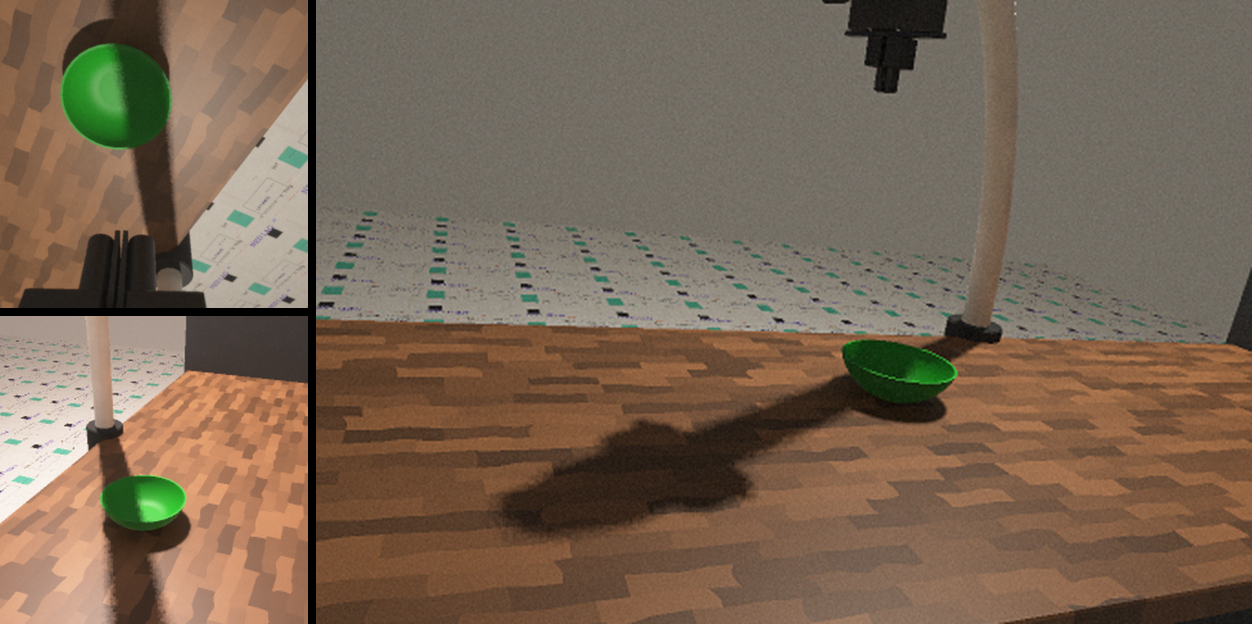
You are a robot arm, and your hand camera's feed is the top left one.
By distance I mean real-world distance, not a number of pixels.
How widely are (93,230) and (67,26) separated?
1.147 feet

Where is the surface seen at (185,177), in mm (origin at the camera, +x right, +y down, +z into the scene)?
(50, 38, 508)

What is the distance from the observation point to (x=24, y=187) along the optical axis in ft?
1.739

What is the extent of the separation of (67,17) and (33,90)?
111mm

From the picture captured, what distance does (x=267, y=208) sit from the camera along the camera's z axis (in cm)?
153.7

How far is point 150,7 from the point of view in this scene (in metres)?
0.380

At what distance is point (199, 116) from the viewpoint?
1.485 ft

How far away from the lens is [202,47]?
1.322 feet

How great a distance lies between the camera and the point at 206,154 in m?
0.485

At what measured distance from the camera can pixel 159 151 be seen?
484mm

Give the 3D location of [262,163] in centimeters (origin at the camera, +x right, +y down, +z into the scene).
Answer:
(47.2, 4.0, 140.4)

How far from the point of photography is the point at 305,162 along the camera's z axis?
139.5cm

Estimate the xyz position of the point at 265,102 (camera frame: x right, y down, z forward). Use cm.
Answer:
(15.1, -7.0, 43.9)

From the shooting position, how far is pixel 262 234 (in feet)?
5.333

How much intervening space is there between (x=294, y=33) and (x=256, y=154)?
1037 millimetres
